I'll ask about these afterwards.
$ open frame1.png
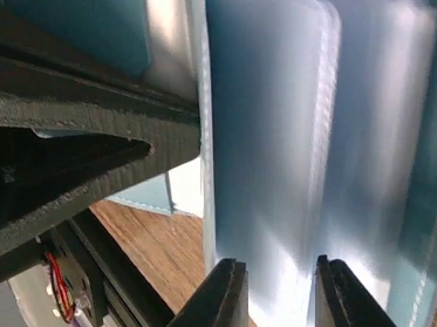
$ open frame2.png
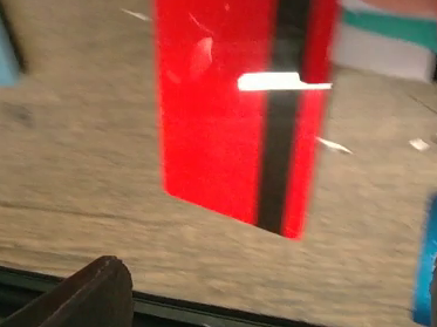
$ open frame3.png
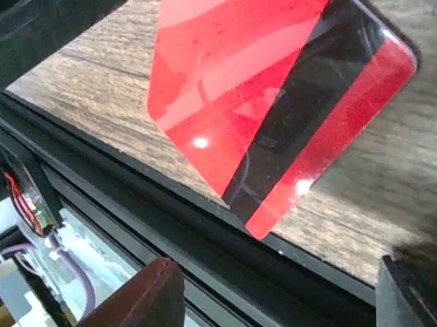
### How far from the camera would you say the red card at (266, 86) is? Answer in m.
about 0.094 m

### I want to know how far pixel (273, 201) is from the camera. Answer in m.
about 0.118 m

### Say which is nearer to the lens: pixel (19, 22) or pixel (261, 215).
pixel (19, 22)

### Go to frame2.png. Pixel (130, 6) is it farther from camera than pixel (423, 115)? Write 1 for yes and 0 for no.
1

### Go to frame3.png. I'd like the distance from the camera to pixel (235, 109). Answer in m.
about 0.108 m

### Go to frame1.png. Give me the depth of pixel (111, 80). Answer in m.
about 0.135 m

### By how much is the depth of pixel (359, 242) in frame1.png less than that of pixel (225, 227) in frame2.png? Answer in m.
0.070 m

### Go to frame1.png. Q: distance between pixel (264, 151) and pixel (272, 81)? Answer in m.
about 0.018 m

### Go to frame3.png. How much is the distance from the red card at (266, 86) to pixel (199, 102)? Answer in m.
about 0.030 m

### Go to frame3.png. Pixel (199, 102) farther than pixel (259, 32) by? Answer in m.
about 0.033 m

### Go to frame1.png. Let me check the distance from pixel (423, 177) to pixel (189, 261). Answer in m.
about 0.139 m

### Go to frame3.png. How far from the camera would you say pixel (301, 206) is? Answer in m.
about 0.109 m

